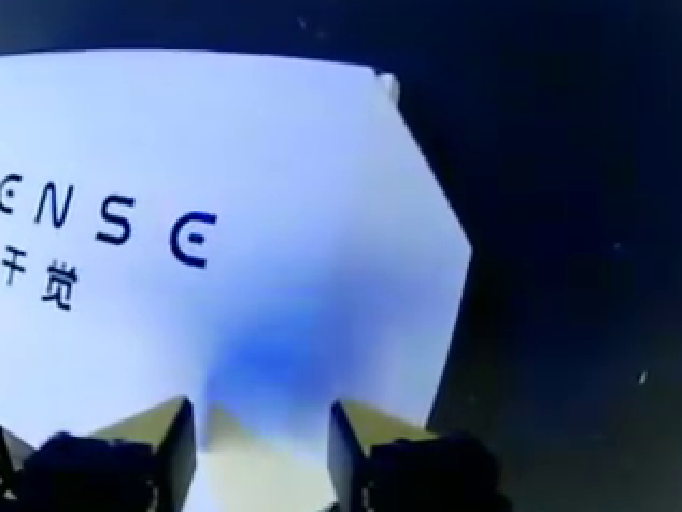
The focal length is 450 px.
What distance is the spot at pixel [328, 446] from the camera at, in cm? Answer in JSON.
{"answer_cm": 11}
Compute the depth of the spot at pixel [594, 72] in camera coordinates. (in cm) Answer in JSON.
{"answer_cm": 14}
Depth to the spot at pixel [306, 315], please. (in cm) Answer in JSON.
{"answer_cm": 11}
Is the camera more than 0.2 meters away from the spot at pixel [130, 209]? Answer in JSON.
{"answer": false}
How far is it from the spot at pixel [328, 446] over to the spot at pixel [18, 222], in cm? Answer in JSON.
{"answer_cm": 12}
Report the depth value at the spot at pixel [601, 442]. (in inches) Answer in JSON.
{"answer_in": 7}
